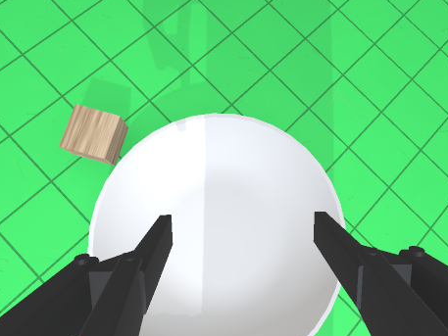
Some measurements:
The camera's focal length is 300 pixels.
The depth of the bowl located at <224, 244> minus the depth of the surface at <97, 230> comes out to 3.4 cm.
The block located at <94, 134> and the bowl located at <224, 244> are 12.4 cm apart.
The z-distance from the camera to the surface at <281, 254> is 23.7 cm.
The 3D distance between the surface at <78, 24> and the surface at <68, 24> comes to 0.9 cm.
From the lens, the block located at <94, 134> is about 21.5 cm away.
